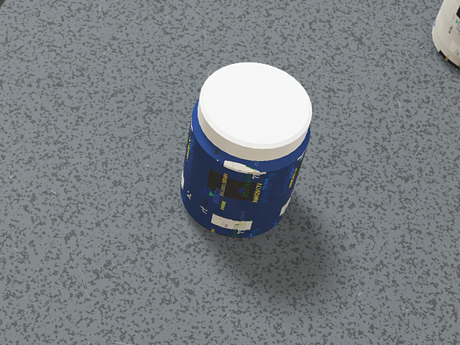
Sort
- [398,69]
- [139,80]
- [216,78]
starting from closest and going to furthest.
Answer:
[216,78]
[139,80]
[398,69]

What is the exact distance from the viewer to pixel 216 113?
528 millimetres

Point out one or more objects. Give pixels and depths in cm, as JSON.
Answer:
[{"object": "jar", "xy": [245, 149], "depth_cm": 52.1}]

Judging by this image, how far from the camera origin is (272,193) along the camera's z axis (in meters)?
0.555

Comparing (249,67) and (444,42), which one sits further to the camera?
(444,42)

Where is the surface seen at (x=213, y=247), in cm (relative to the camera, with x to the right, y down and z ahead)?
(-1.0, 4.7, 58.6)

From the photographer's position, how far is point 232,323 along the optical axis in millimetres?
556

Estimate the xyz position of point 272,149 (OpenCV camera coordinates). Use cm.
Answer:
(2.3, -1.3, 52.2)

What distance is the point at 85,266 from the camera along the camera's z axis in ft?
1.856

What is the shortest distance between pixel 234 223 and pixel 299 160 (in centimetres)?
5.9

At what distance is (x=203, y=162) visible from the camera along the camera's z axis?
1.789 feet

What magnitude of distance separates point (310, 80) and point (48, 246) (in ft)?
0.761

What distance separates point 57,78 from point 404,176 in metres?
0.247

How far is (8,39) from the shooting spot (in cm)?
66.7

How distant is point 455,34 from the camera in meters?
0.689

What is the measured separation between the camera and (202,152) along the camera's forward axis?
540mm

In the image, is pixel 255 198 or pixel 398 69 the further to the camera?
pixel 398 69
